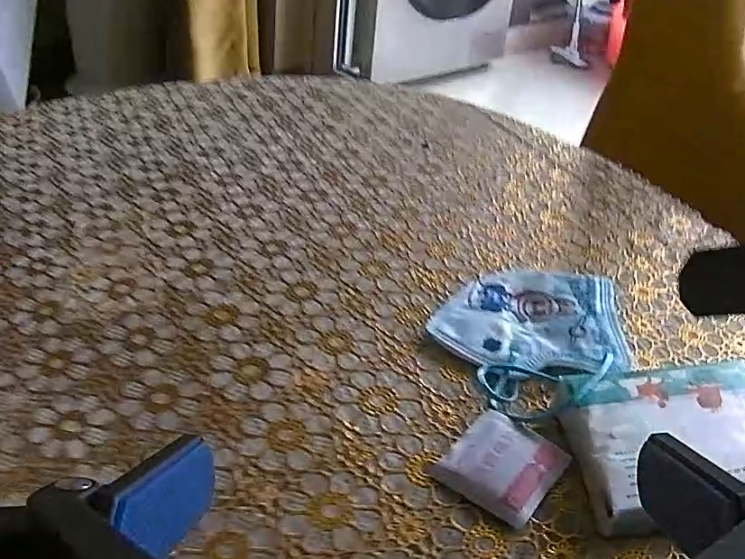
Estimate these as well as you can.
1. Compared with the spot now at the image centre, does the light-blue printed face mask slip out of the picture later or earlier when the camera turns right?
later
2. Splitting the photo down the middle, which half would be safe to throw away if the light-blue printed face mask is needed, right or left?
left
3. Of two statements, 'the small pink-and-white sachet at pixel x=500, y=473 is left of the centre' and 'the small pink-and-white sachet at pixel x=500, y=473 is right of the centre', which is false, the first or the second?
the first
